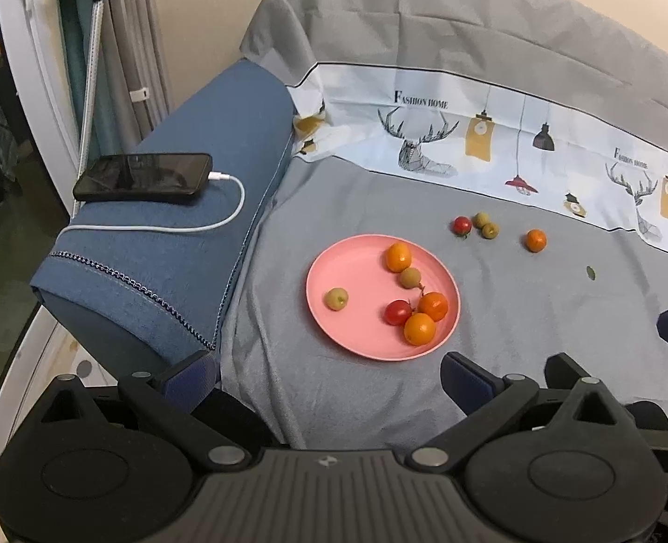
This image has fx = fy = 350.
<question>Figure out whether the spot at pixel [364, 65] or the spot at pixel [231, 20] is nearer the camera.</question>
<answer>The spot at pixel [364, 65].</answer>
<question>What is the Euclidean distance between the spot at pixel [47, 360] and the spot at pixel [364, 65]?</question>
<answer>117.7 centimetres.</answer>
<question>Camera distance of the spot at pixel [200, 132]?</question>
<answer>42.1 centimetres.</answer>
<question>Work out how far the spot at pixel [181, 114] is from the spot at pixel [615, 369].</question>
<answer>75.7 centimetres.</answer>
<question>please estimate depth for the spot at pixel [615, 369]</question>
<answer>37.2 centimetres.</answer>
